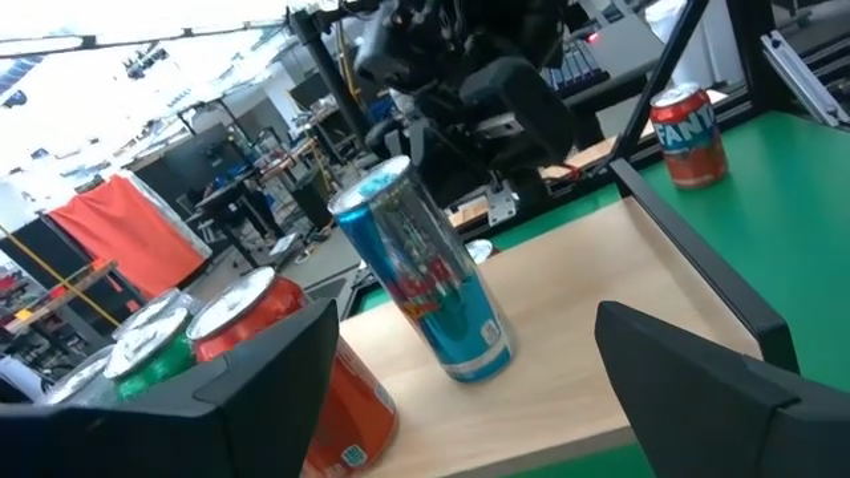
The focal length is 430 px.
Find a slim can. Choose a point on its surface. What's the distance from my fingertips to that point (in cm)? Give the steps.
Where the fingertips would meet: at (468, 318), depth ≈ 11.0 cm
Slim can: at (425, 280), depth ≈ 22.9 cm
Forward = object depth - fingertip depth = 22.9 - 11.0 = 11.9 cm
Right of the fingertips ≈ -1.2 cm
Down from the fingertips ≈ 0.1 cm
Straight-line distance = √(forward² + right² + down²) = √(11.9² + (-1.2)² + 0.1²) = 12.0 cm
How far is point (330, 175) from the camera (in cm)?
496.0
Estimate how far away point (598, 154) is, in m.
0.766
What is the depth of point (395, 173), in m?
0.222
